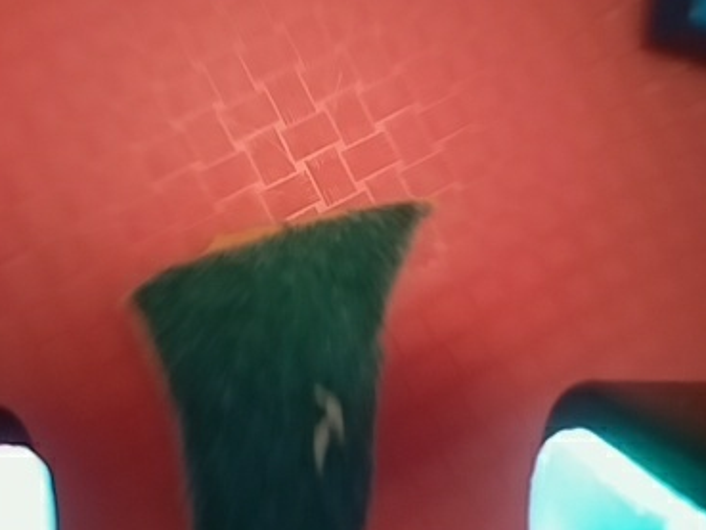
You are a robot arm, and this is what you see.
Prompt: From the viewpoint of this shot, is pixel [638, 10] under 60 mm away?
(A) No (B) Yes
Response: A

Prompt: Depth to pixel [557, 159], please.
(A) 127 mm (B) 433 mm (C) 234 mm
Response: A

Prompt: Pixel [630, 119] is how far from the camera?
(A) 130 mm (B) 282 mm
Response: A

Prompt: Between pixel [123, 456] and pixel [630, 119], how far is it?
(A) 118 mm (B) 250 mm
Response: A

